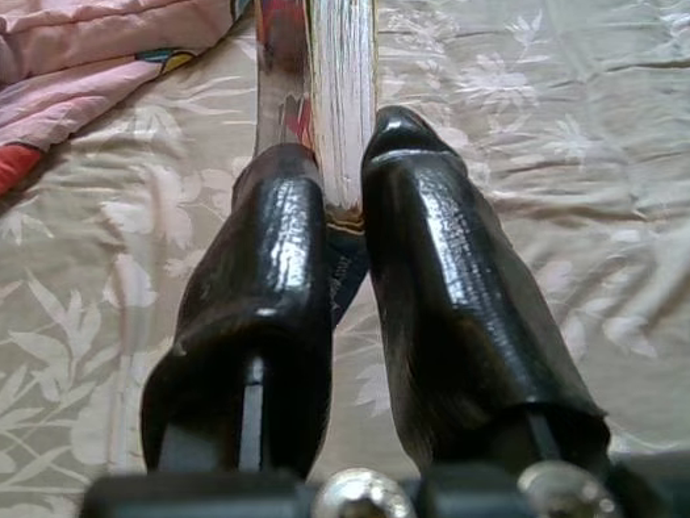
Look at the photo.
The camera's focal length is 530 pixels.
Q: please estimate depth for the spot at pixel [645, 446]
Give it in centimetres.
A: 36.7 centimetres.
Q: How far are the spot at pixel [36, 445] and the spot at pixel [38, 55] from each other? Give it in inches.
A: 15.2 inches.
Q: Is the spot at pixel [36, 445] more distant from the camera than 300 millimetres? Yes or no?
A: Yes.
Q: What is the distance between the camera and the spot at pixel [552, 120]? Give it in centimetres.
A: 53.7 centimetres.
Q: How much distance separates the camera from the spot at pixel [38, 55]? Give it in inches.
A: 20.4 inches.
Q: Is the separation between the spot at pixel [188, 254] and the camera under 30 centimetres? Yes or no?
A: No.
